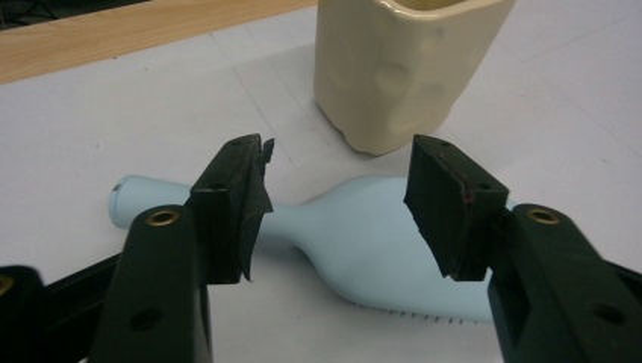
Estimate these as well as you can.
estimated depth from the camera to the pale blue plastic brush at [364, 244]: 160 millimeters
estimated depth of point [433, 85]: 178 millimeters
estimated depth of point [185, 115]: 238 millimeters
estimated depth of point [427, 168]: 99 millimeters
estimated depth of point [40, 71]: 273 millimeters
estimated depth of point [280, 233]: 169 millimeters
